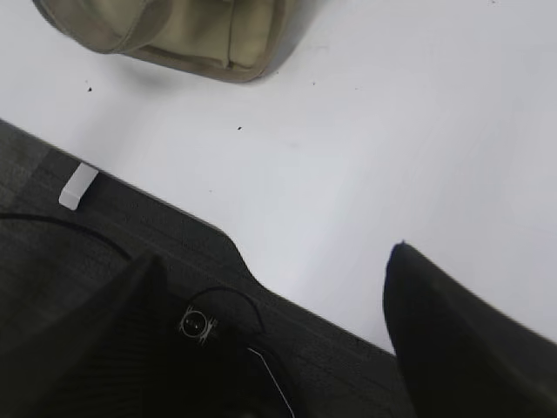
Q1. What three-part shift, in the hand's frame, reaches the bag at 173,36? Answer in meters. Answer in a sentence.
A1. Reaching the bag at 173,36 means the fingers travel 0.075 m left, 0.046 m up and 0.257 m forward.

